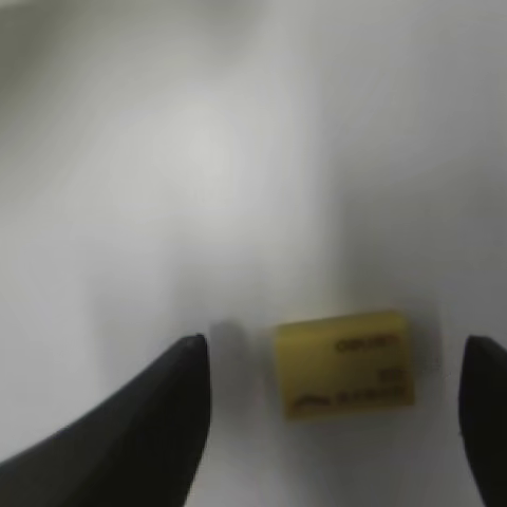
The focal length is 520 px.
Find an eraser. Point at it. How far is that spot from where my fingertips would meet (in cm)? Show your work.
Where the fingertips would meet: at (331, 370), depth ≈ 12.0 cm
Eraser: at (345, 362), depth ≈ 12.3 cm
Forward = object depth - fingertip depth = 12.3 - 12.0 = 0.3 cm
Right of the fingertips ≈ 0.3 cm
Down from the fingertips ≈ -0.1 cm
Straight-line distance = √(forward² + right² + down²) = √(0.3² + 0.3² + (-0.1)²) = 0.4 cm
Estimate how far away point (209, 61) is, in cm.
12.4
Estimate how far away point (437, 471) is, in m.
0.138
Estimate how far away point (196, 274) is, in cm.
13.0
